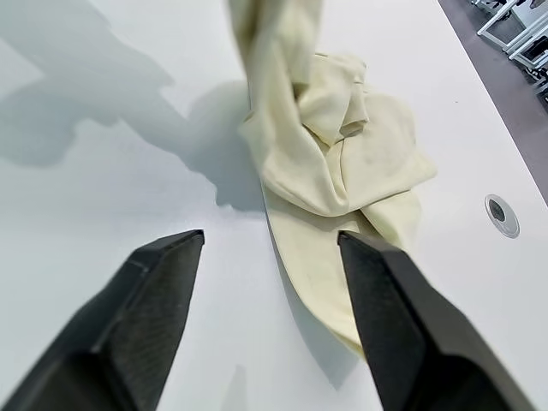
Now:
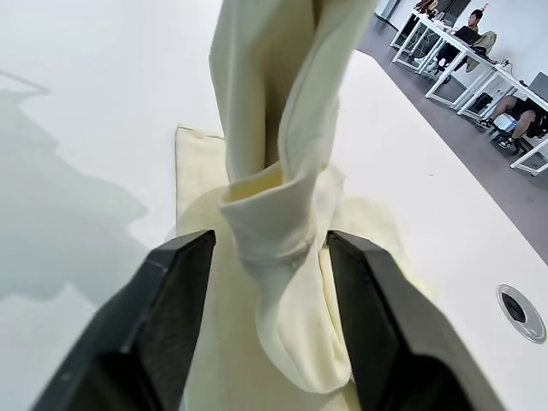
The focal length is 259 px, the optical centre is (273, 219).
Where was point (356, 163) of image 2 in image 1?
[390, 80]
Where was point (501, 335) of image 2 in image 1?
[479, 224]
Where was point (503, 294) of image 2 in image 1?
[490, 200]
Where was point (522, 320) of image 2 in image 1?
[502, 219]
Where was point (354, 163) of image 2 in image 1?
[387, 81]
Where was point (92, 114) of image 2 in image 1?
[183, 11]
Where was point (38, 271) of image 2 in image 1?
[175, 116]
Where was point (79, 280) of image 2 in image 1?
[199, 126]
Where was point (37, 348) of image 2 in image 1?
[184, 156]
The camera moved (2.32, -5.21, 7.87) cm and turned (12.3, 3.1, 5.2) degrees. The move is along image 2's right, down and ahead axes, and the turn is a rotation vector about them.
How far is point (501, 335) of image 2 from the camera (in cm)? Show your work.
Match in image 1: (479, 224)
Lens distortion: small
Corrected for the turn = (479, 224) rotated by (-12.3, -3.1, -5.2) degrees = (463, 261)
Disparity in y = 261 - 335 = -74 px
Pixels from centre = 261 - 219 = 42 px
Depth = (focal length * move down - pixels from centre * move ahead) / disparity = (259 * (-5.21) - 42 * 7.87) / (-74) = (-1349.39 - 330.54) / (-74) = -1679.93 / (-74) = 22.7 cm
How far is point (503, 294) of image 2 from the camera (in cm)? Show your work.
Match in image 1: (490, 200)
Lens distortion: small
Corrected for the turn = (490, 200) rotated by (-12.3, -3.1, -5.2) degrees = (467, 237)
Disparity in y = 237 - 294 = -57 px
Pixels from centre = 237 - 219 = 18 px
Depth = (focal length * move down - pixels from centre * move ahead) / disparity = (259 * (-5.21) - 18 * 7.87) / (-57) = (-1349.39 - 141.66) / (-57) = -1491.05 / (-57) = 26.2 cm
